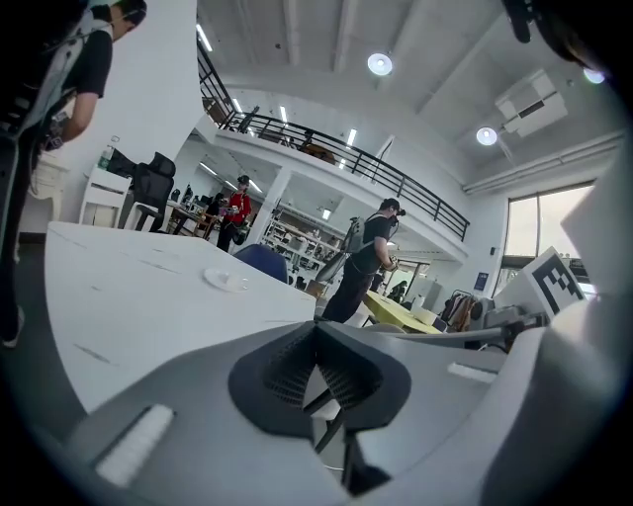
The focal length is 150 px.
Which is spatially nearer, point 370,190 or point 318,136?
point 370,190

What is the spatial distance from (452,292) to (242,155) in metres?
6.72

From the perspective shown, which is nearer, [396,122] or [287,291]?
[287,291]

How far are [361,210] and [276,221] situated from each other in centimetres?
218.2

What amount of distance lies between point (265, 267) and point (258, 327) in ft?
2.27

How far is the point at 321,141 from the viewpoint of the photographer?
10.825 ft

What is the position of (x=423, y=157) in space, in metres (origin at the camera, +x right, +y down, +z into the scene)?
(3.409, -2.918, 3.679)

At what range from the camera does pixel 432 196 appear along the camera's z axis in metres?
3.43

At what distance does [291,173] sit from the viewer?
317.1cm

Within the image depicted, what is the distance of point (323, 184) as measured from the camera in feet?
10.27

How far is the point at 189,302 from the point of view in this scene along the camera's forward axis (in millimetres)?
246

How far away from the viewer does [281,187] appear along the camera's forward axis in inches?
120.98

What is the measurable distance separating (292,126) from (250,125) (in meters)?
1.27

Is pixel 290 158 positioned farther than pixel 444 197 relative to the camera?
No

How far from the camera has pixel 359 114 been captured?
3428 millimetres

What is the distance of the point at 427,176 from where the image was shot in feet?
12.22

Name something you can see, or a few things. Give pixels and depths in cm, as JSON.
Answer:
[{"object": "plate", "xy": [225, 281], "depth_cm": 41.6}]

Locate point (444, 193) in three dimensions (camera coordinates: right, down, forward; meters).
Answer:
(4.121, -1.818, 3.755)
